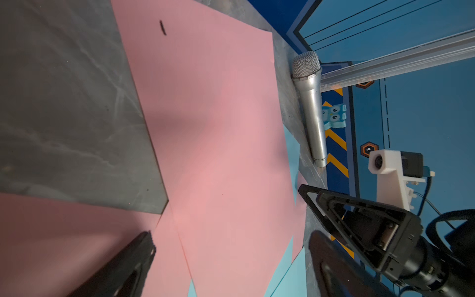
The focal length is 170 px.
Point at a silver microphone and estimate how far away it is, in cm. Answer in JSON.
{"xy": [305, 66], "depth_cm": 28.1}
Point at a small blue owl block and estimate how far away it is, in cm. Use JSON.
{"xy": [334, 113], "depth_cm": 36.0}
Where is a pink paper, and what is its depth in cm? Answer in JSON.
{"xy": [203, 73], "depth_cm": 14.4}
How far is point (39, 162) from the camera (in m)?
0.071
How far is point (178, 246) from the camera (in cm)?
11.9
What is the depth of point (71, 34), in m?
0.080
